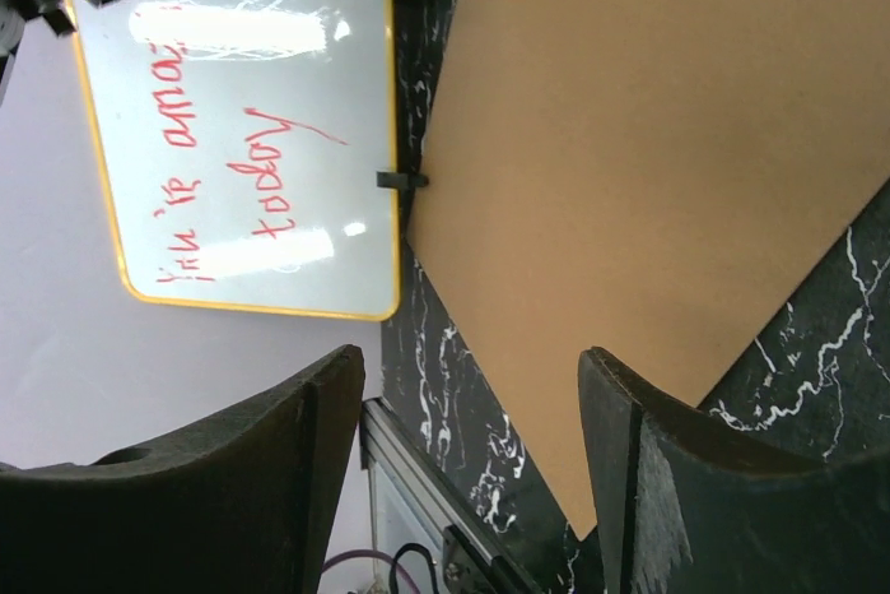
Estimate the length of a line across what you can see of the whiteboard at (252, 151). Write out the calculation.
True size ≈ 26.1 cm
Edges: (100, 156), (395, 147)
Size in the image = √((395 − 100)² + (156 − 147)²) = 295 px
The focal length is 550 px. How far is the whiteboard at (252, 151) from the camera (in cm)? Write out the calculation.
Depth = focal length × true size / size in the image = 550 × 26.1 / 295 = 48.7 cm
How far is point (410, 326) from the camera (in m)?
0.537
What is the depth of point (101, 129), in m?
0.466
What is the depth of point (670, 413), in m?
0.094
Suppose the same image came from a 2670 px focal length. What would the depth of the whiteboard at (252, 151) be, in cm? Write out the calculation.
Depth = focal length × true size / size in the image = 2670 × 26.1 / 295 = 236.2 cm
